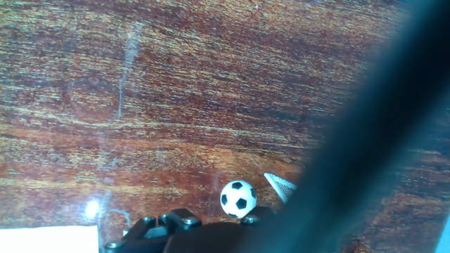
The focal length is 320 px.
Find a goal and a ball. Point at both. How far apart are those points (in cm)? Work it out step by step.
Goal: pixel (282, 186), depth ≈ 34.3 cm
Ball: pixel (239, 198), depth ≈ 29.9 cm
Offset across the image ≈ 4.8 cm
Depth offset = 34.3 − 29.9 = 4.4 cm
Distance = √(offset across the image² + depth offset²) = √(4.8² + 4.4²) = 6.5 cm
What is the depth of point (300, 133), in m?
0.331
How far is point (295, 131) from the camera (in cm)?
32.9
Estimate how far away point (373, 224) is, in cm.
38.7
